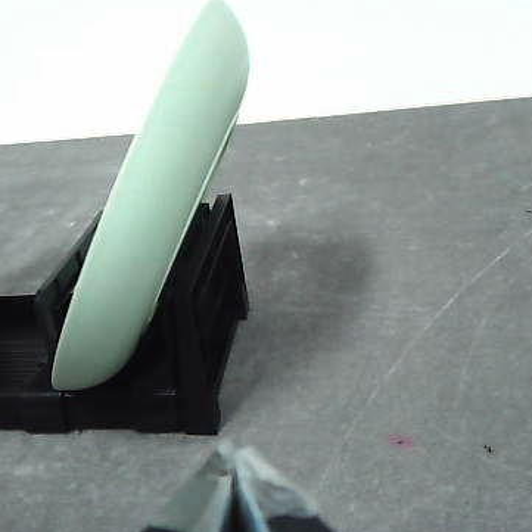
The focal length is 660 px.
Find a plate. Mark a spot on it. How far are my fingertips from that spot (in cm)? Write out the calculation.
Where the fingertips would meet: pixel (235, 465), depth: about 13.4 cm
Plate: pixel (173, 158), depth: about 23.9 cm
Ahead = object depth - fingertip depth = 23.9 - 13.4 = 10.5 cm
Right of the fingertips: about -2.2 cm
Down from the fingertips: about -9.0 cm
Distance = sqrt(ahead^2 + right^2 + down^2) = sqrt(10.5^2 + (-2.2)^2 + (-9.0)^2) = 14.0 cm
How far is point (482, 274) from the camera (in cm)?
40.9
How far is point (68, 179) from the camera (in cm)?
66.6
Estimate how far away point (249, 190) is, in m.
0.578
